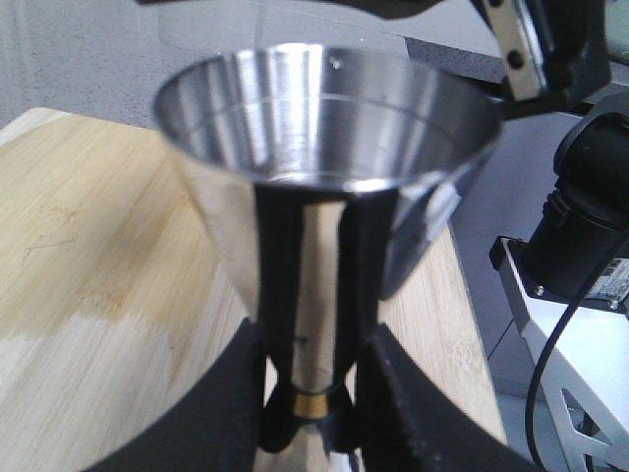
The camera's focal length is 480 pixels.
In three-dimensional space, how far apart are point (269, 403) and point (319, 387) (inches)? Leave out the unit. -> 0.6
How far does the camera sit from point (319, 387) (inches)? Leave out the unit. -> 3.8
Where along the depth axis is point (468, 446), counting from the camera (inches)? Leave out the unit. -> 2.7
